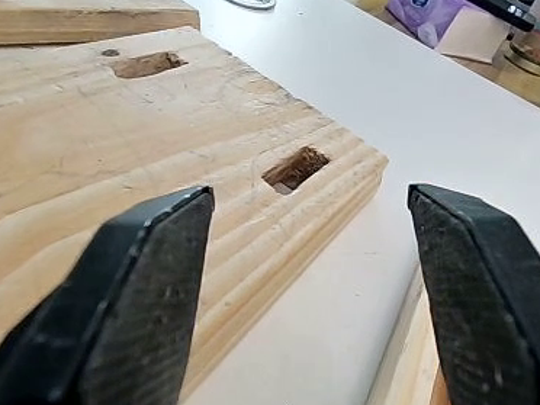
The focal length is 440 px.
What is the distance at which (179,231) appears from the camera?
8.4 centimetres

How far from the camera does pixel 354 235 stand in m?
0.192

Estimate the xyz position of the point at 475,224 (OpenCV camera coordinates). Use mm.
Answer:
(34, 4, 71)

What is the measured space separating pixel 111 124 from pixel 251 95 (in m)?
0.068

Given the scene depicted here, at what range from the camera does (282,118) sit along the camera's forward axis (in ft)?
0.655

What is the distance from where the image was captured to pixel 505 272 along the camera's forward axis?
2.42 inches

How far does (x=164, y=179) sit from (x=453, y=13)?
43.9cm

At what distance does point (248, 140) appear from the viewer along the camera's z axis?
18.1 centimetres

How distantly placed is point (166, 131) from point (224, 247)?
5.8 centimetres

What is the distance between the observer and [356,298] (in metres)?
0.167

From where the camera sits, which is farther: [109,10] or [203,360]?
[109,10]

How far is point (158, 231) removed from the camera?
7.5 cm

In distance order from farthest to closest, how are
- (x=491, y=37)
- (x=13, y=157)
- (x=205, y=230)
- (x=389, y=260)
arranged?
(x=491, y=37), (x=389, y=260), (x=13, y=157), (x=205, y=230)

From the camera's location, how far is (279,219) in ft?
0.504

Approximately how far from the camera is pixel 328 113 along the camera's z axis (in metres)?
0.259

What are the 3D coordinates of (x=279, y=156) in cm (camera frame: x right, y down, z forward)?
(0.4, -1.9, 17.9)

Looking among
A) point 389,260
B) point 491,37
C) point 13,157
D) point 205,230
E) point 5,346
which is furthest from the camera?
point 491,37

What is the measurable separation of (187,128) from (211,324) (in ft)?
0.276

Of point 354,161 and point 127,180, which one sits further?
point 354,161

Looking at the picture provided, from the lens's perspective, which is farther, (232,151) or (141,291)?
(232,151)

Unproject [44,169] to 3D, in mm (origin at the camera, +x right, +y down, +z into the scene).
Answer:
(-69, -10, 141)

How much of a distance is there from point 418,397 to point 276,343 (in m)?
0.046

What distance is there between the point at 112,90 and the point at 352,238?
116mm
